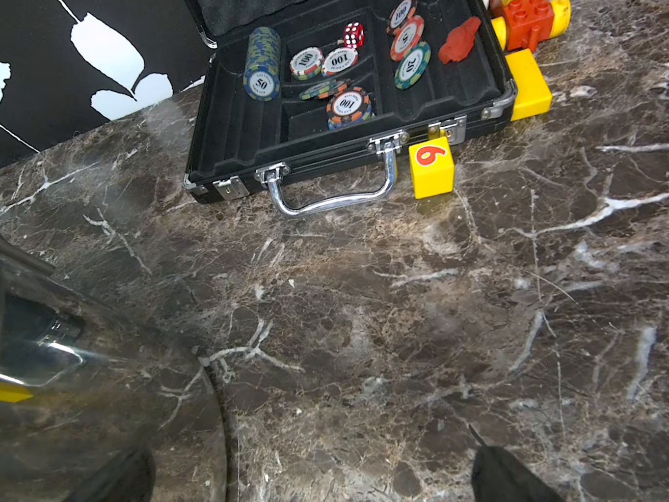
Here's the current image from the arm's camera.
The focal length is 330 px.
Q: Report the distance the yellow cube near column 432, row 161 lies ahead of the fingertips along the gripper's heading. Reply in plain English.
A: Roughly 7.1 in.
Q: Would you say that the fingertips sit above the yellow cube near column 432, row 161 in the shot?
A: No.
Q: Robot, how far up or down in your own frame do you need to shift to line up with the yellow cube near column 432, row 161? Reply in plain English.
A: Jog 1.9 in up.
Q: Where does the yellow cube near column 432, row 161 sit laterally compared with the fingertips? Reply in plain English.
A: Should be 3.4 in to the right.
